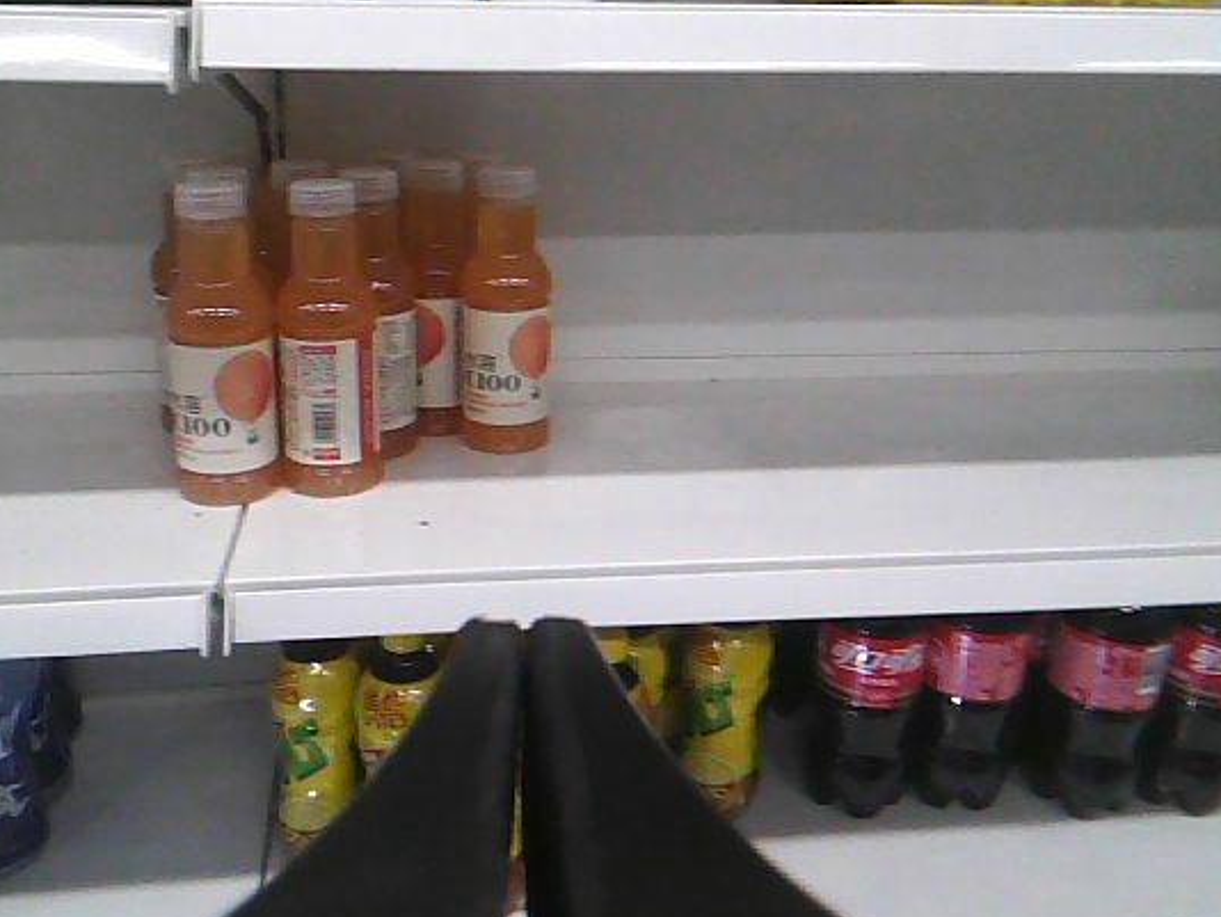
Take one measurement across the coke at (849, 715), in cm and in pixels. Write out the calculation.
Physical size ≈ 6.6 cm
Edge pixels: (814, 712), (905, 720)
Apparent size = √((905 − 814)² + (720 − 712)²) = 91 px
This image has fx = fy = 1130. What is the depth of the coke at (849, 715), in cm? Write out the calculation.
Depth = focal length × physical size ÷ apparent size = 1130 × 6.6 ÷ 91 = 82.0 cm
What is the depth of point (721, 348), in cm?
96.1
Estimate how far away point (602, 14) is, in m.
0.518
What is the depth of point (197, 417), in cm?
69.1
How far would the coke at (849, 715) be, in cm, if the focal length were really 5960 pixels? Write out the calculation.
Depth = focal length × physical size ÷ apparent size = 5960 × 6.6 ÷ 91 = 432.3 cm
